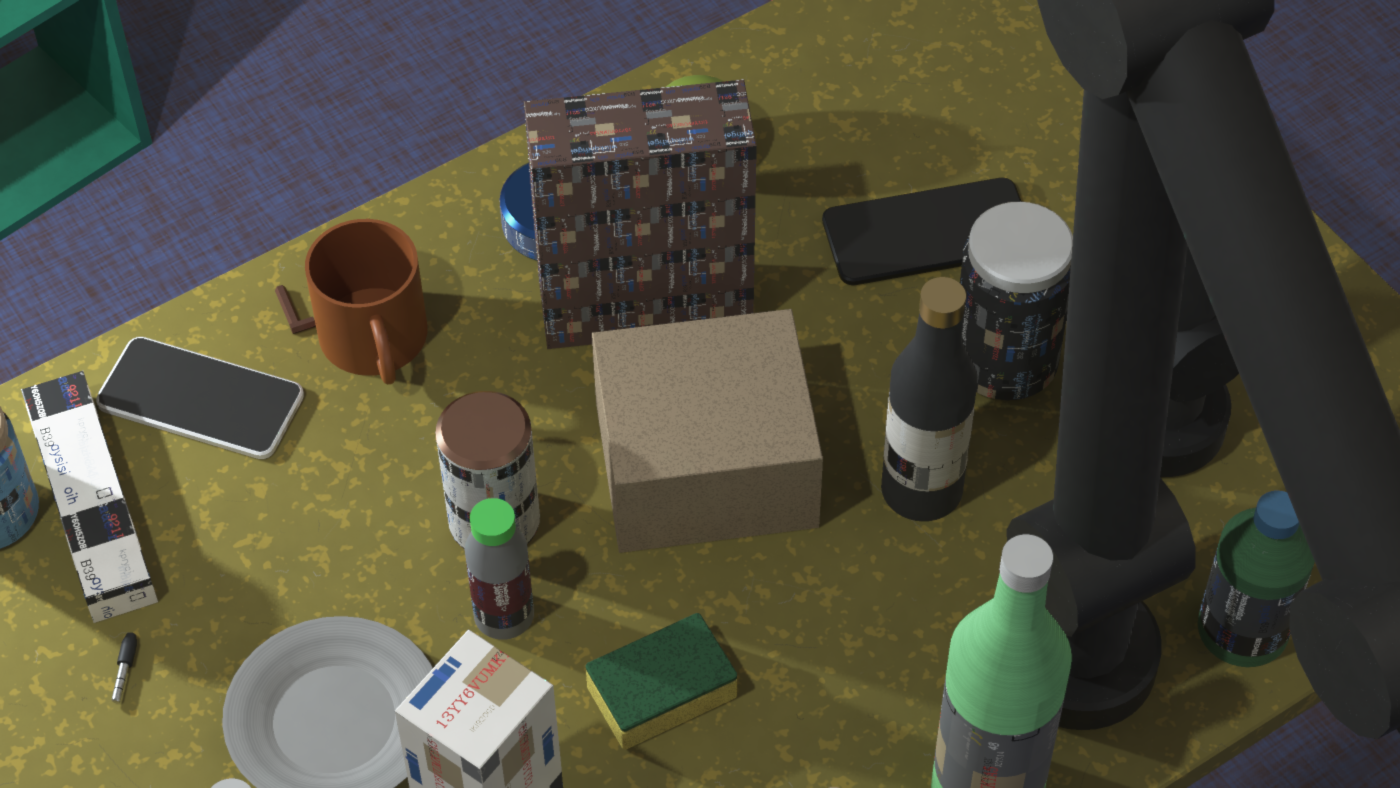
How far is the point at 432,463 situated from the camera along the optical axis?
6.656 feet

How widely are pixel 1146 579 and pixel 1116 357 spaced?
0.222 m

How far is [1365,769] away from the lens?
261.1cm

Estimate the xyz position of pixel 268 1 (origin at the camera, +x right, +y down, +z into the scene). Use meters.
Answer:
(-0.501, -0.455, 3.195)

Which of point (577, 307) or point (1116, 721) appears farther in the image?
point (577, 307)

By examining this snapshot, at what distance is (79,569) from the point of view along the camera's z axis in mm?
1936

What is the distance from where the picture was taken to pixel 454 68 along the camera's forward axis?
3.133 m

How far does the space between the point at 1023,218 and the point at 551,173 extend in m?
0.340

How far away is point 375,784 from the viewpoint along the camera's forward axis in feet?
6.105

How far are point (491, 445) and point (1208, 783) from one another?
1.005 metres

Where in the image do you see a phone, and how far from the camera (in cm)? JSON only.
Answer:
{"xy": [909, 230], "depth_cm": 214.3}

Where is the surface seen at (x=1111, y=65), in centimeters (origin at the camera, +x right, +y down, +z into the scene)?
(21.2, -16.9, 141.5)

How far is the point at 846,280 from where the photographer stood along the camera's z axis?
2.118 m

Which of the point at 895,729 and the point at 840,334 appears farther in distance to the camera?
the point at 840,334

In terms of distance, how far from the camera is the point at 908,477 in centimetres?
195.6

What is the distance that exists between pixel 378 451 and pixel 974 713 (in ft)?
1.772

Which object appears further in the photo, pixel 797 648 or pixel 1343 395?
pixel 797 648

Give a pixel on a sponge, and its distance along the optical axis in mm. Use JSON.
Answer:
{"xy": [661, 680], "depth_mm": 1885}

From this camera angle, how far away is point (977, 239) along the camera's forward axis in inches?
77.24
